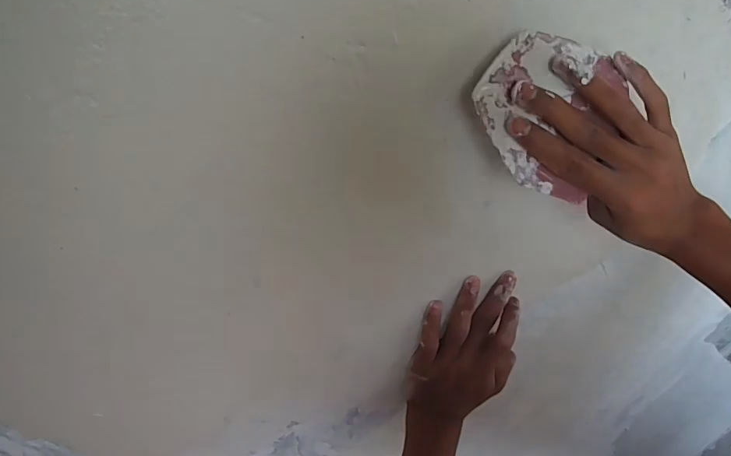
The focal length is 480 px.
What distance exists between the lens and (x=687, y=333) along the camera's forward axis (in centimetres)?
56.5

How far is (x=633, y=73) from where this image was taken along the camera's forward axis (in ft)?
0.82

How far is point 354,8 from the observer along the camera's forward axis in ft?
0.85

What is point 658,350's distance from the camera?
22.44 inches

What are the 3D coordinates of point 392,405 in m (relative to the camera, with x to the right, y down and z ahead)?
(0.025, 0.189, 0.486)

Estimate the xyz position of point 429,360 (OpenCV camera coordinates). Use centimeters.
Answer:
(5.7, 12.2, 42.5)

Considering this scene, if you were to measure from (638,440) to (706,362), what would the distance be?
0.730 feet

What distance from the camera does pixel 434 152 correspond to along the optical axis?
32.3 cm

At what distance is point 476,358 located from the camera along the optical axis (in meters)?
0.42

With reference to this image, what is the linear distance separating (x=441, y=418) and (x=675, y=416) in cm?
65.0

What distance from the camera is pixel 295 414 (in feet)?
1.53

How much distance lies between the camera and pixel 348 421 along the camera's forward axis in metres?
0.49

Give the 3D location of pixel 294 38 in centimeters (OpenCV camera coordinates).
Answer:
(-4.4, -11.0, 26.3)

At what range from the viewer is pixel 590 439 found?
68.5 cm

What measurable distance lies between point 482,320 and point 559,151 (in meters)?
0.20
